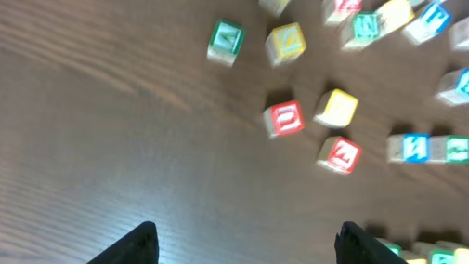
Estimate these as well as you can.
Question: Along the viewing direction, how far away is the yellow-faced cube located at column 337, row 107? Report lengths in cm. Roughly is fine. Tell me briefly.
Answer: I'd estimate 32 centimetres.

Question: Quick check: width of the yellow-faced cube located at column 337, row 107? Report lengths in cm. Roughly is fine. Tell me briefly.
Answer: The yellow-faced cube located at column 337, row 107: about 4 centimetres.

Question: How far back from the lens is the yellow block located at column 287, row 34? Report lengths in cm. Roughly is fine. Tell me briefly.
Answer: About 31 centimetres from the camera.

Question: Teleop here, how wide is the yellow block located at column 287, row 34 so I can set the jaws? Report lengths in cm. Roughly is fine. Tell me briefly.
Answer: I'd say 3 centimetres.

